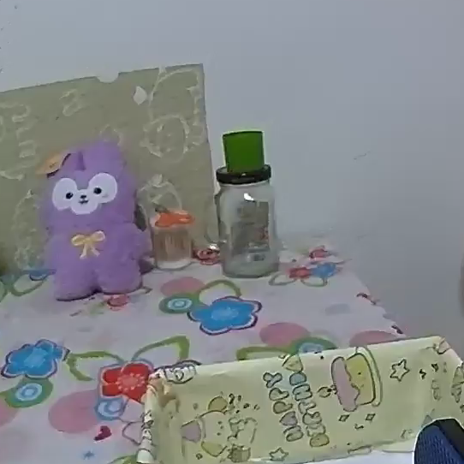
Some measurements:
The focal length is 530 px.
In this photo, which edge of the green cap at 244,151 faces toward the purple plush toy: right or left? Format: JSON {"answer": "left"}
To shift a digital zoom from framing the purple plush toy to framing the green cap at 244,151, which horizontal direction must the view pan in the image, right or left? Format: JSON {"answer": "right"}
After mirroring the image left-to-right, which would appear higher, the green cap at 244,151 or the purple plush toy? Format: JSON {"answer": "the green cap"}
